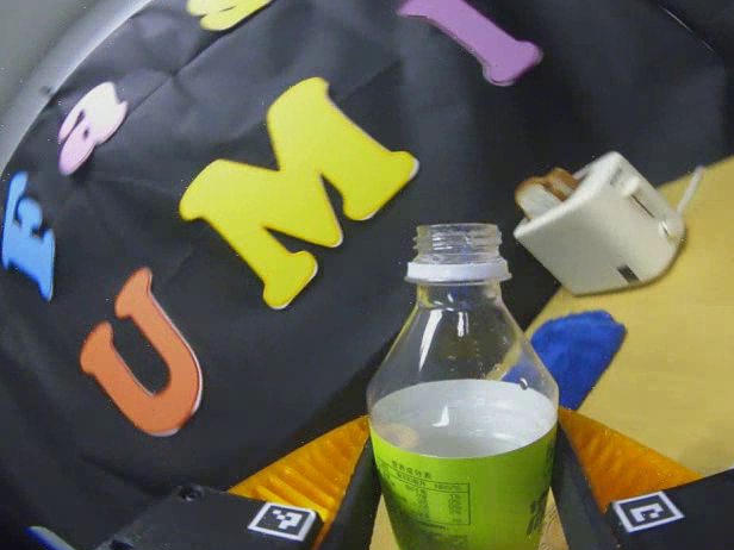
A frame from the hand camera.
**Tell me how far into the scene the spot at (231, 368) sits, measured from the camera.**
I'd say 57.1 centimeters.

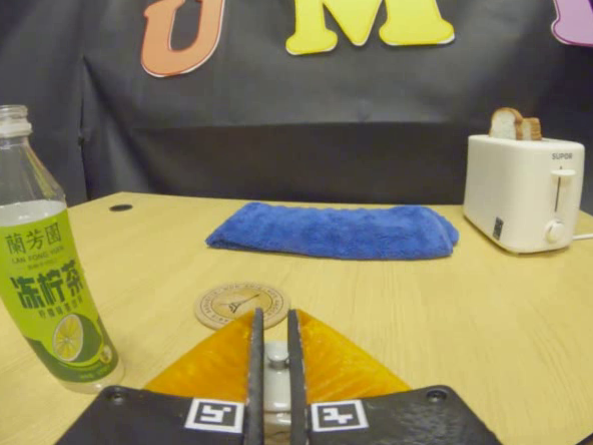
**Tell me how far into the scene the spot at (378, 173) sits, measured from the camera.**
I'd say 60.8 centimeters.

